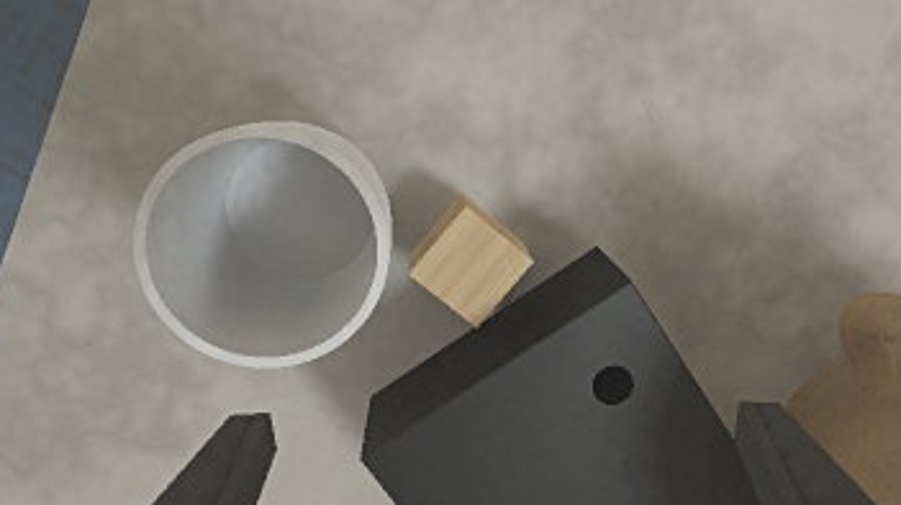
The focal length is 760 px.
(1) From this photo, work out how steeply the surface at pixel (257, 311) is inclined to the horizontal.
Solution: 86 deg
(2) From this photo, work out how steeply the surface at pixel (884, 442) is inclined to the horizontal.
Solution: 86 deg
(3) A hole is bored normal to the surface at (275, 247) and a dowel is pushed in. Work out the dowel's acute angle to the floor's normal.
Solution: 0 deg
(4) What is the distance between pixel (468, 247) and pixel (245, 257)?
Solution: 0.063 m
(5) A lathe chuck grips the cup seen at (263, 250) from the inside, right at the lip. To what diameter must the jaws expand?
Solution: 0.047 m
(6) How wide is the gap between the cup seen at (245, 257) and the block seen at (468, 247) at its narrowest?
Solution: 0.007 m
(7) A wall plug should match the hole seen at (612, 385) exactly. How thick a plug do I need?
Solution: 0.011 m
